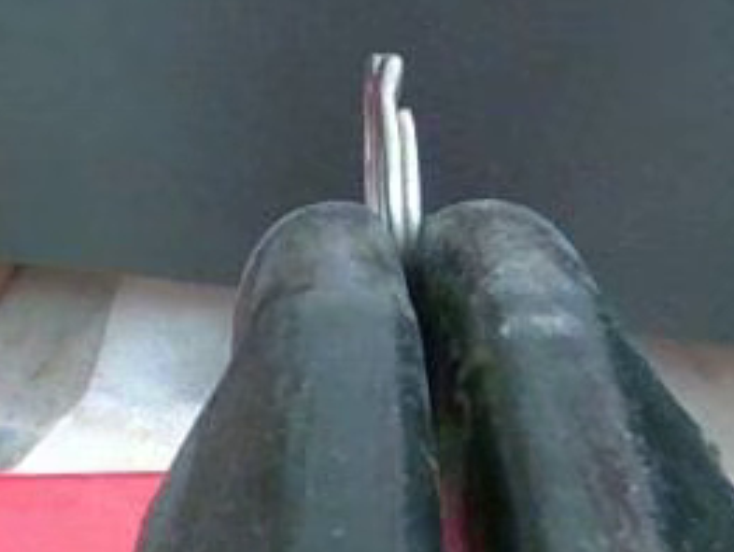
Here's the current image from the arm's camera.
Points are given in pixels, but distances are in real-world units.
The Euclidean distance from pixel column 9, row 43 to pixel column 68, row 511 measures 445 millimetres.
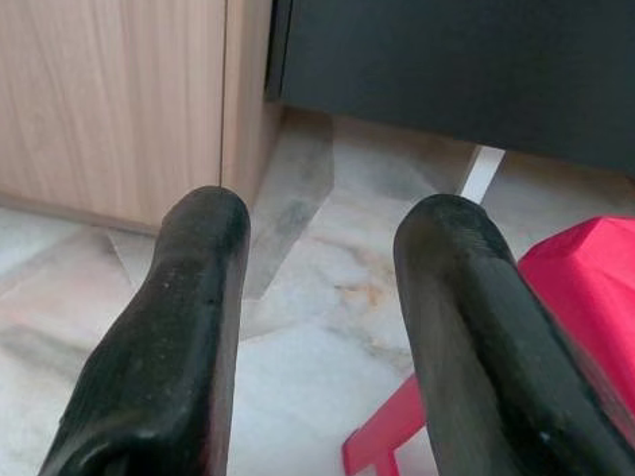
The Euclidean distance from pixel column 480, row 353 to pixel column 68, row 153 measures 721 millimetres.
